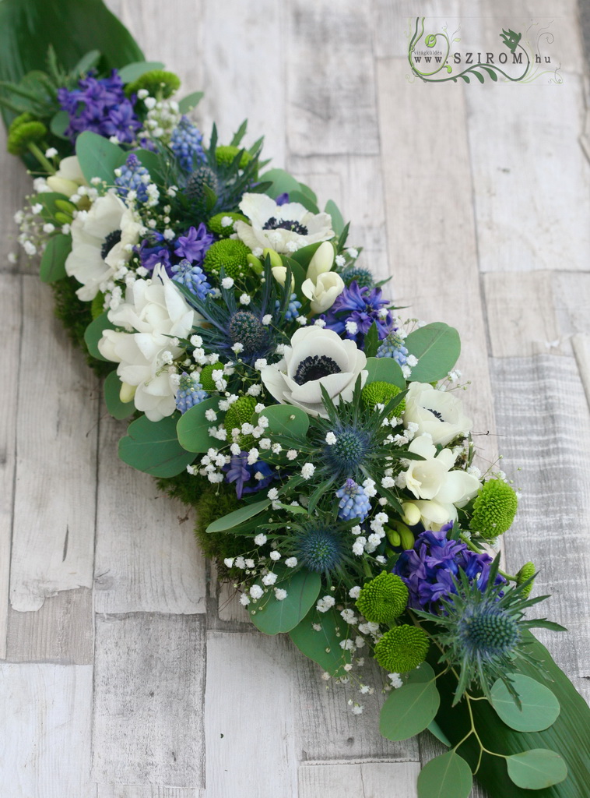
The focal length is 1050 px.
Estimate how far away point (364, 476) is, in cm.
52.7
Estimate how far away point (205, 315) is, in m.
0.566
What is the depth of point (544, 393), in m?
0.667
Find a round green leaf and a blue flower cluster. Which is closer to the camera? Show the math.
Round green leaf: pixel (154, 447), depth: about 58.1 cm
Blue flower cluster: pixel (439, 567), depth: about 52.4 cm
Comparison: 52.4 < 58.1
Closer to the camera: blue flower cluster
